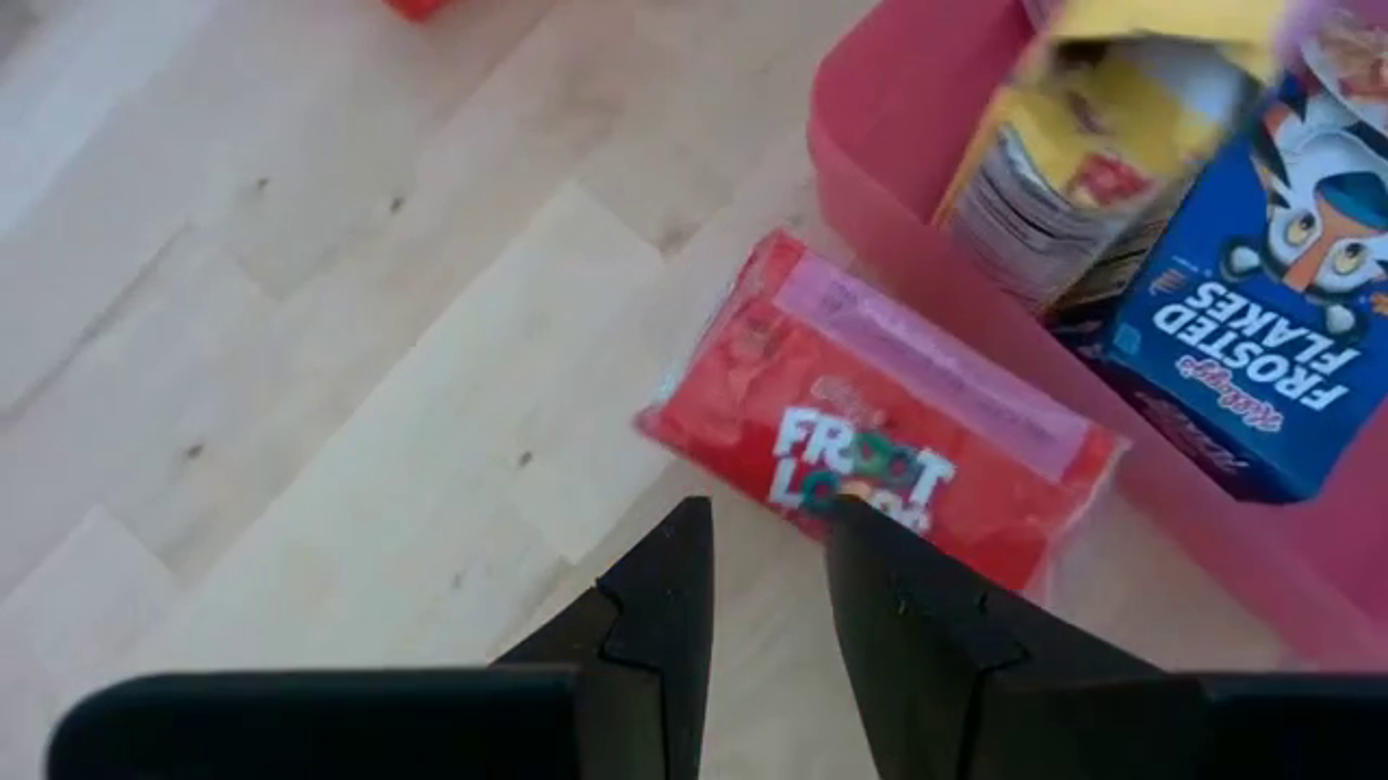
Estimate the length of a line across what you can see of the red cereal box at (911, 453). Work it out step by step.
True size: about 6.4 cm
Endpoints: (709, 330), (1053, 540)
Size in pixels = sqrt((1053 - 709)^2 + (540 - 330)^2) = 403 px
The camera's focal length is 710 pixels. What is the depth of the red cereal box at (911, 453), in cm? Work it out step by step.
Depth = focal length * true size / size in pixels = 710 * 6.4 / 403 = 11.3 cm
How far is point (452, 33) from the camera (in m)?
0.247
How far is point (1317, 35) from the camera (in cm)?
19.2
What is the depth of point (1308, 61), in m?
0.190
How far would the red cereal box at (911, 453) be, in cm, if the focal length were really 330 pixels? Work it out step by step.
Depth = focal length * true size / size in pixels = 330 * 6.4 / 403 = 5.2 cm
